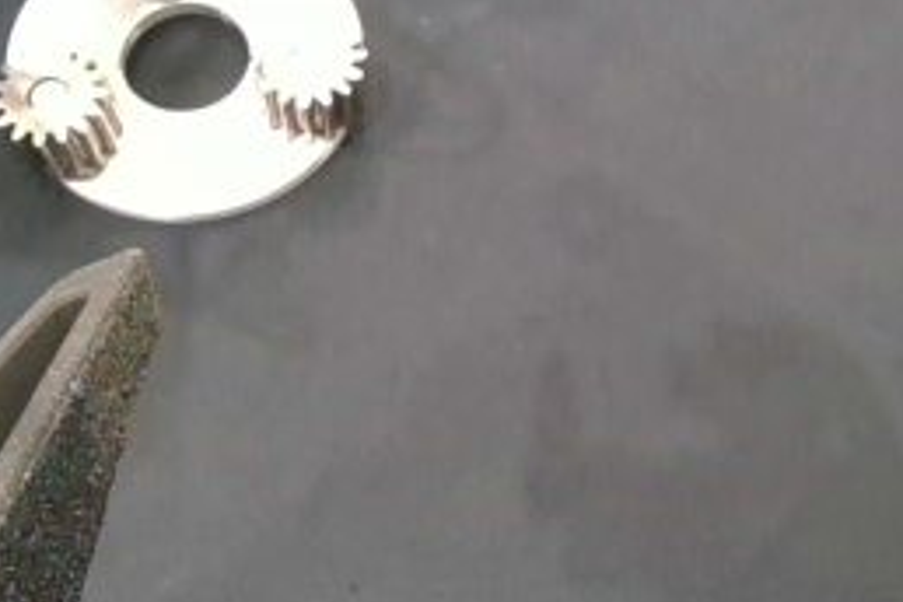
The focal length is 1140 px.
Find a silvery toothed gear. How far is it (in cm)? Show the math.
Location: (313, 75)
Opposite edges: (264, 91), (362, 91)
Apparent size = 362 − 264 = 98 px
True size ≈ 3.7 cm
Distance from the camera = focal length × true size ÷ apparent size = 1140 × 3.7 ÷ 98 = 43.0 cm
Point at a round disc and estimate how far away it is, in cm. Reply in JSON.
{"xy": [211, 162], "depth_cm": 43.1}
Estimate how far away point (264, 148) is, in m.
0.433
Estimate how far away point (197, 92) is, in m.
0.449
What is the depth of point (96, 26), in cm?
44.9
